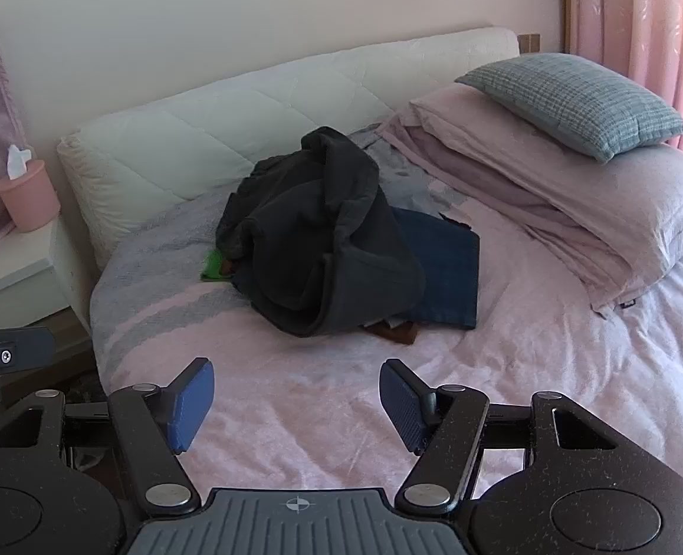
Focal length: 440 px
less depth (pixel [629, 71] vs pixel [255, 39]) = Pixel [255, 39]
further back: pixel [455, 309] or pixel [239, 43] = Pixel [239, 43]
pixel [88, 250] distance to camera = 103.8 cm
